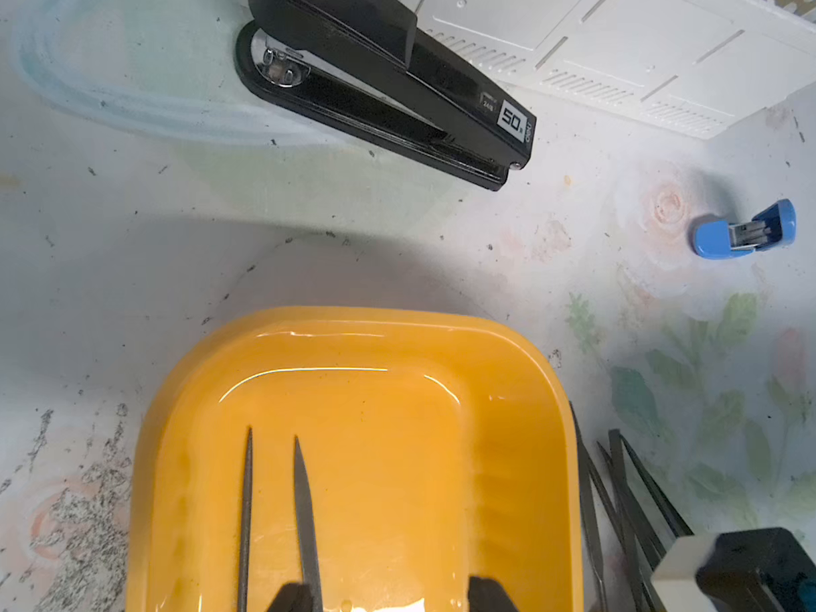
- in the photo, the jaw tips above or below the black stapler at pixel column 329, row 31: below
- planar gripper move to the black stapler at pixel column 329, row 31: 2 cm to the left; 11 cm up
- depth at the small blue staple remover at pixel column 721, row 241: 31 cm
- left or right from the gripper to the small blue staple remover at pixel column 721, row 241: right
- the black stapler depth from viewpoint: 18 cm
